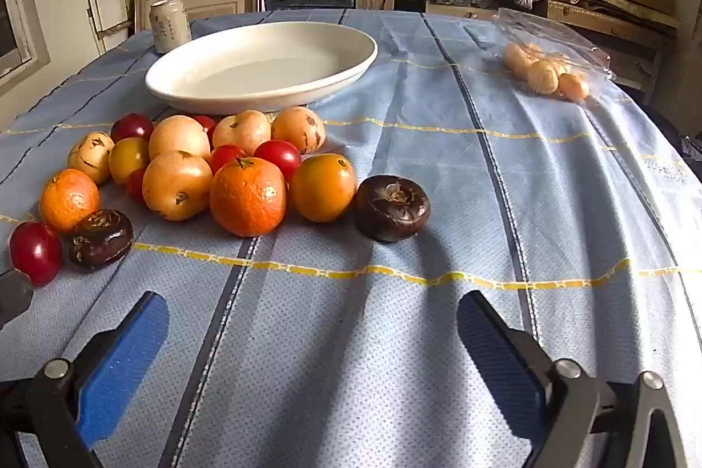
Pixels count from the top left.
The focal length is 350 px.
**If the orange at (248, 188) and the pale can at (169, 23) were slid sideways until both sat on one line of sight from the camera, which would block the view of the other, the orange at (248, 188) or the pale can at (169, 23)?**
the orange

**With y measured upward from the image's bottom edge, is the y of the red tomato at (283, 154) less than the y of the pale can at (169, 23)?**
yes

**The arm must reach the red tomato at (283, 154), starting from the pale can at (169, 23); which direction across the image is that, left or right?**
right

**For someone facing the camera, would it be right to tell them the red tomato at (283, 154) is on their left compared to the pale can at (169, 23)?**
yes

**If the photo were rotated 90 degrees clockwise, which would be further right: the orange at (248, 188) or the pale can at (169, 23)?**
the pale can

